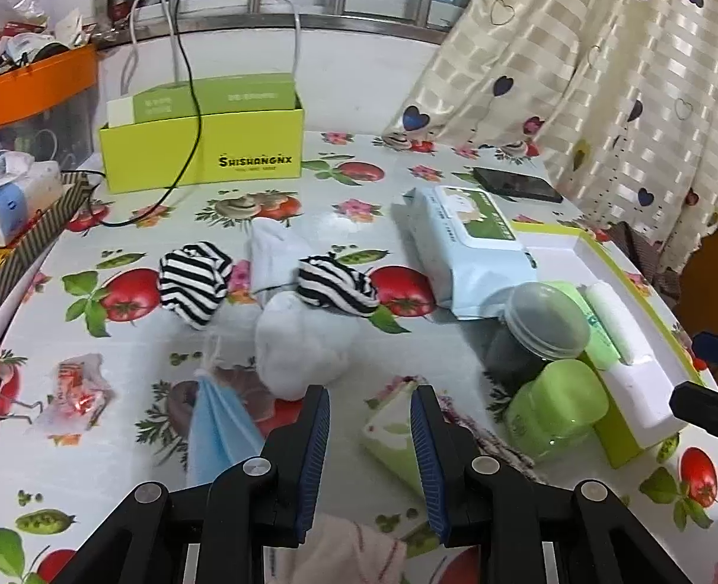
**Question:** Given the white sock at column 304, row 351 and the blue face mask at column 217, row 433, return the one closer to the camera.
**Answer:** the blue face mask

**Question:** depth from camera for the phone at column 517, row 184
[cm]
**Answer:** 55.1cm

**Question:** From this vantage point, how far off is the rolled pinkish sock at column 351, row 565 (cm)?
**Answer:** 12.5cm

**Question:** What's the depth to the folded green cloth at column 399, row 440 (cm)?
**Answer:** 19.1cm

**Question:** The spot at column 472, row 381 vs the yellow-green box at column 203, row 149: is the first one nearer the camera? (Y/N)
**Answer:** Y

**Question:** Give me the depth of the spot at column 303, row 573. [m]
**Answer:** 0.121m

